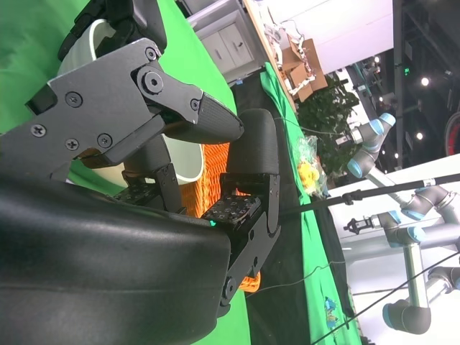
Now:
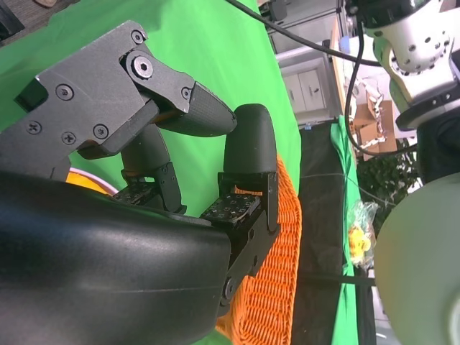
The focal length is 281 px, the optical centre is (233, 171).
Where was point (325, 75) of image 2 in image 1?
[245, 27]
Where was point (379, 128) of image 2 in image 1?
[307, 68]
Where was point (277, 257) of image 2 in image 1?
hidden
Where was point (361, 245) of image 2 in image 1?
[311, 176]
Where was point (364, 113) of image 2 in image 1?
[290, 57]
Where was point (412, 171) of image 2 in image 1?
[346, 102]
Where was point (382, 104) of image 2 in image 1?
[305, 44]
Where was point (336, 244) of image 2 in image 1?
[289, 182]
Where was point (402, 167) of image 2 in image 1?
[338, 101]
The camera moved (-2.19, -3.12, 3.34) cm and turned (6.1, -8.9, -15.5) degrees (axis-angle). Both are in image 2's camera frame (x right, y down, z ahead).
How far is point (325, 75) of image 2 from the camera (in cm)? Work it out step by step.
In image 1: (245, 27)
Lens distortion: small
Without the rotation = (245, 27) rotated by (-6.1, 8.9, 15.5) degrees = (321, 73)
Disparity in x = 321 - 325 = -4 px, too small to triangulate
Depth ≈ 219.6 cm
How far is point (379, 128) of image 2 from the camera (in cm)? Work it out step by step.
In image 1: (307, 68)
Lens distortion: small
Without the rotation = (307, 68) rotated by (-6.1, 8.9, 15.5) degrees = (375, 125)
Disparity in x = 375 - 379 = -4 px, too small to triangulate
Depth ≈ 230.3 cm
